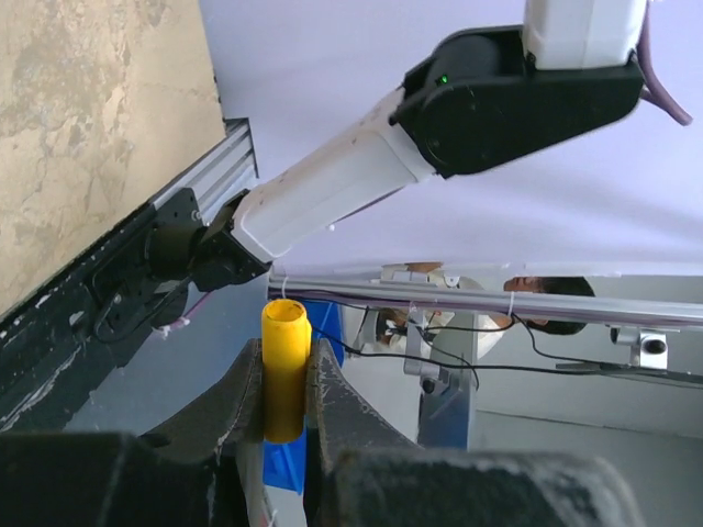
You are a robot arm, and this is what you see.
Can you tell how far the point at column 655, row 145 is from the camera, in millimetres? 694 mm
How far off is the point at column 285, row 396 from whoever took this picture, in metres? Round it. 0.12 m
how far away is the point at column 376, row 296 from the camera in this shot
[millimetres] 797 mm
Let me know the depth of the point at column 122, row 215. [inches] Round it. 19 in
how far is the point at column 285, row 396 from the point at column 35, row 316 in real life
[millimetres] 358 mm
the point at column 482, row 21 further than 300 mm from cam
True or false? True
